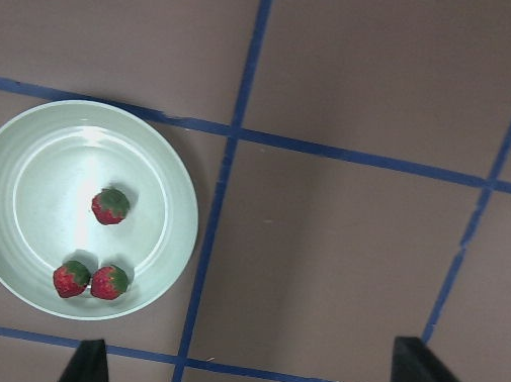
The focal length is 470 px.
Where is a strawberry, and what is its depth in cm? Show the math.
Location: (72, 275)
Endpoints: (55, 287), (88, 270)
Apparent span = sqrt((88 - 55)^2 + (287 - 270)^2) = 37 px
Physical span: about 3.3 cm
Depth = focal length * physical span / apparent span = 470 * 3.3 / 37 = 41.9 cm
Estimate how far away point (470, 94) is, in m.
0.40
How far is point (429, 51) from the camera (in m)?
0.39
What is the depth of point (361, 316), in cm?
47.1
